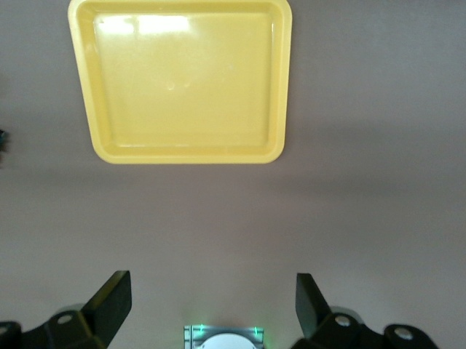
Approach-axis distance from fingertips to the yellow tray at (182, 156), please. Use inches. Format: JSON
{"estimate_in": 13.7}
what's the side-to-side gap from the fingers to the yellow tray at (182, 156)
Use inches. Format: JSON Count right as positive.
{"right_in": -3.1}
